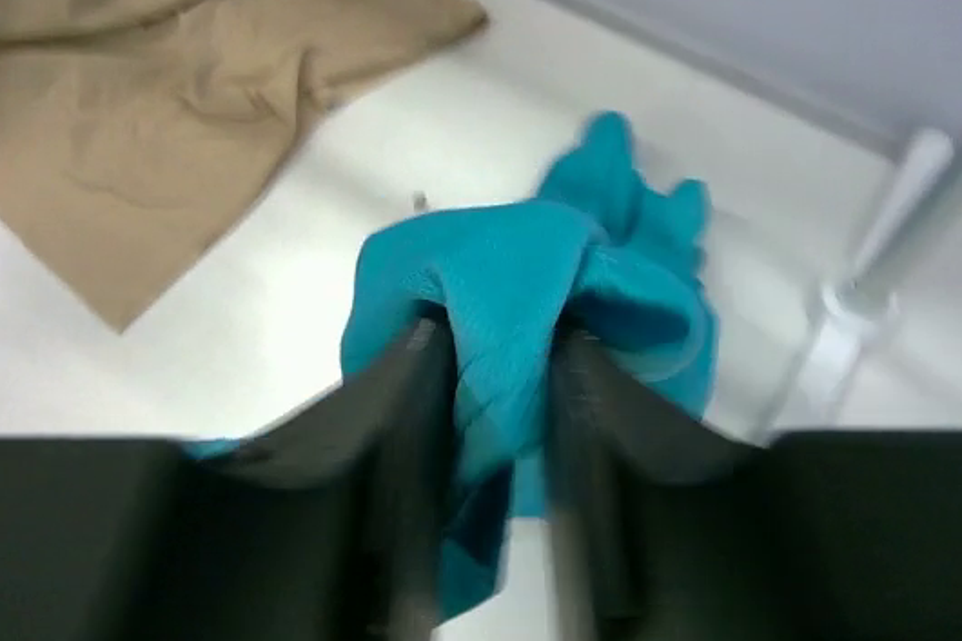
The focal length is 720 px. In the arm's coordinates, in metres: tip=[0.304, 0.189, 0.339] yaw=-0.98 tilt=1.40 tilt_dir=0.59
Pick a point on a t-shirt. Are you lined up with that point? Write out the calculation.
T-shirt: at (520, 271)
Where the gripper would land if it went straight down: (494, 323)
Error right in the picture ~ 0.005 m
Error up in the picture ~ 0.002 m
Picture right, in the arm's axes = (cos(yaw), sin(yaw)) = (cos(-0.98), sin(-0.98)) = (0.557, -0.830)
Picture up, in the arm's axes = (-sin(yaw), cos(yaw)) = (0.830, 0.557)
Move = error right * picture right + error up * picture up = 0.005 * (0.557, -0.830) + 0.002 * (0.830, 0.557) = (0.004, -0.003) m
Target = tip + move = (0.304, 0.189) + (0.004, -0.003) = (0.308, 0.186) m
Length of the move = sqrt(0.004**2 + (-0.003)**2) = 0.005 m
Lined up (within 0.02 m)? 0.005 < 0.02, so yes
